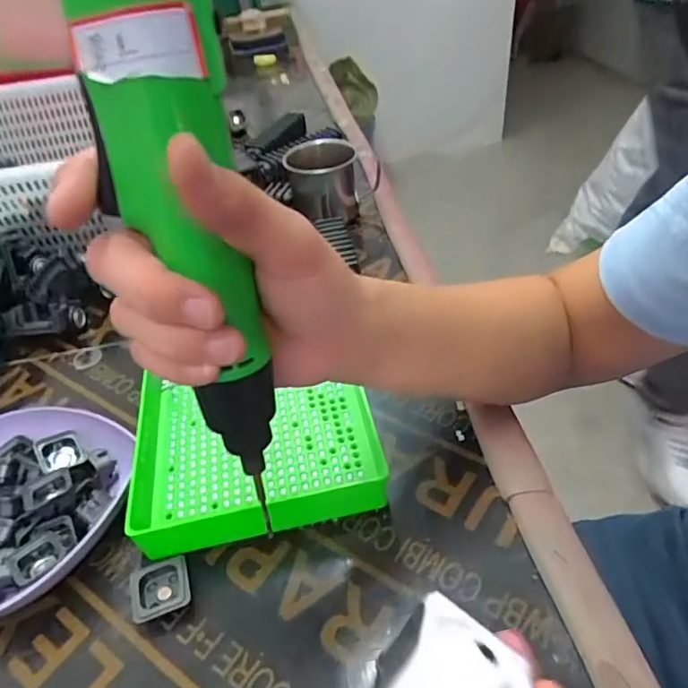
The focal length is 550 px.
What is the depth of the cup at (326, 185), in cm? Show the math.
Edges: (321, 138), (320, 219)
True size ≈ 8.8 cm
Apparent size = sqrt((321 - 320)^2 + (219 - 138)^2) = 81 px
Depth = focal length * true size / apparent size = 550 * 8.8 / 81 = 59.8 cm
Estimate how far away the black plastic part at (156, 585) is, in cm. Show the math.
Edges: (130, 598), (189, 581)
True size ≈ 3.4 cm
Apparent size = sqrt((189 - 130)^2 + (598 - 581)^2) = 61 px
Depth = focal length * true size / apparent size = 550 * 3.4 / 61 = 30.7 cm
